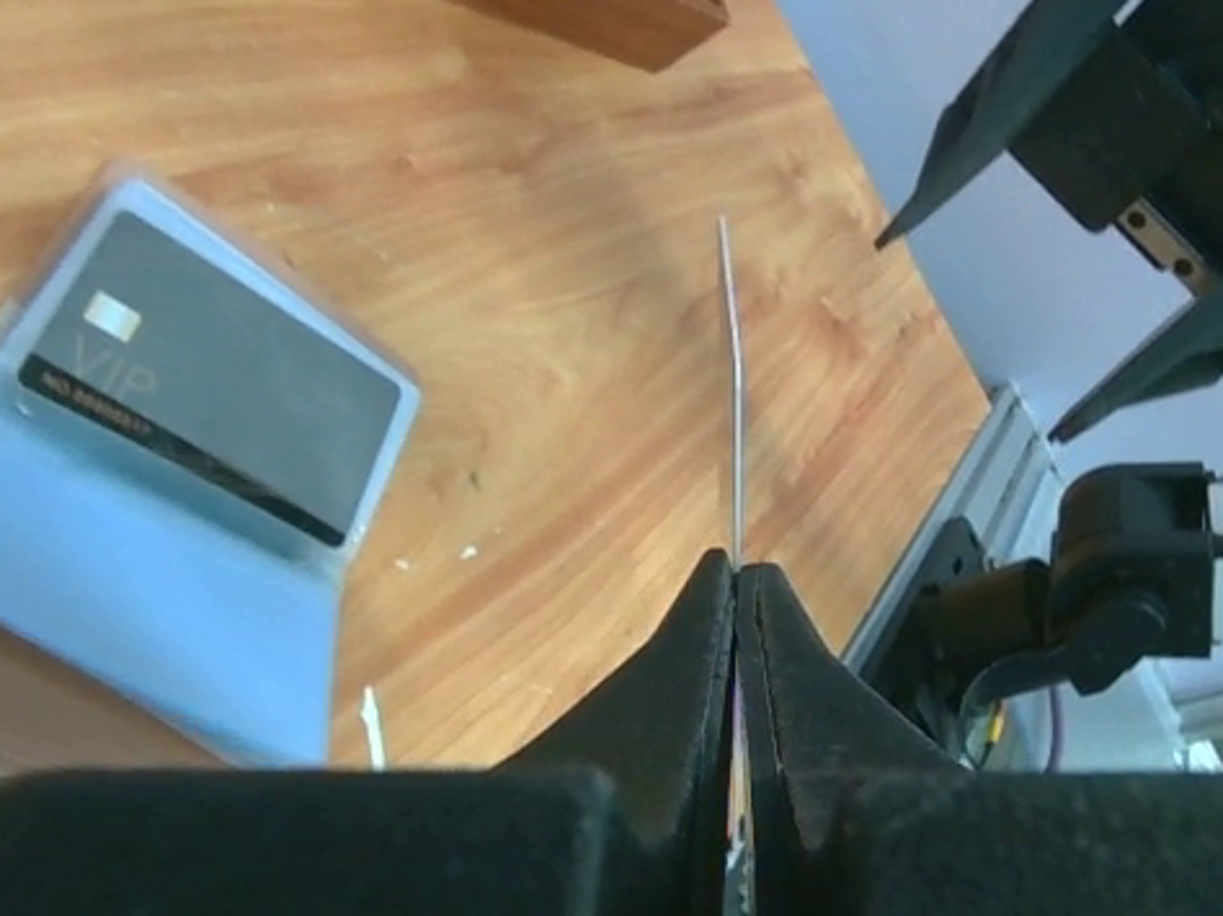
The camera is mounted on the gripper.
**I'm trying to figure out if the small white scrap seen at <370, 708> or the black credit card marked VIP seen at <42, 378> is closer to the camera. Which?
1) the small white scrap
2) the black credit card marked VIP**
2) the black credit card marked VIP

